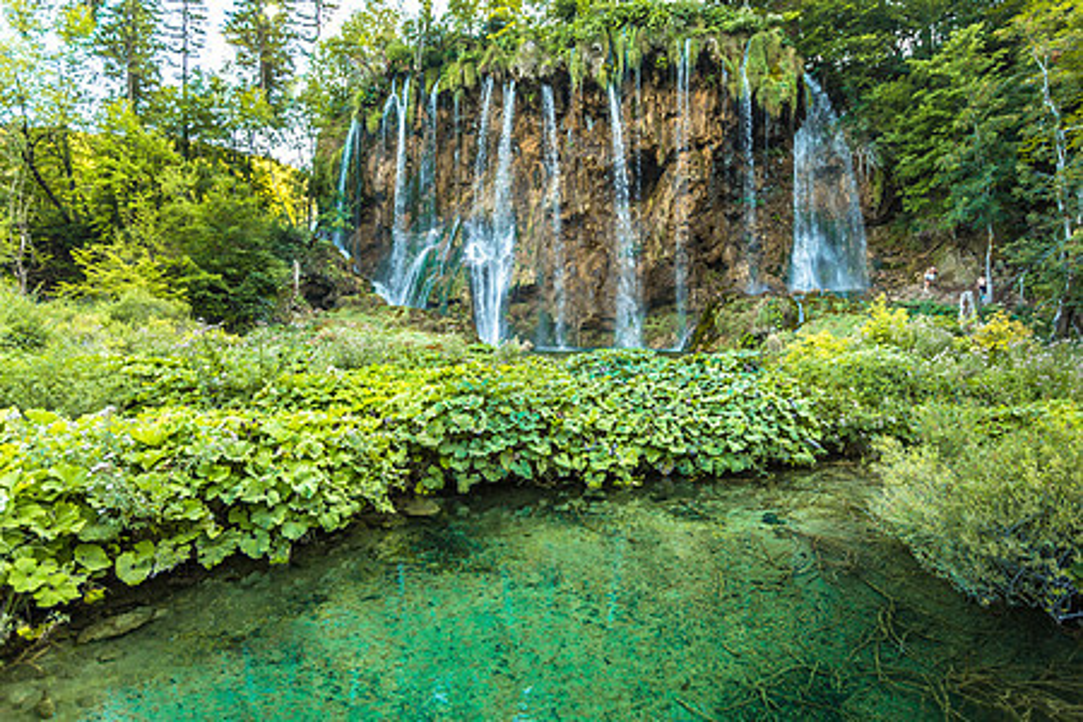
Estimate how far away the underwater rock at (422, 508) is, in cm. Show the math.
Edges: (399, 507), (441, 508)
True span ≈ 37.0 cm
Span in the image = √((441 − 399)² + (508 − 507)²) = 42 px
Focal length ≈ 490 px
Distance from the camera = focal length × true span / span in the image = 490 × 37.0 / 42 = 431.7 cm
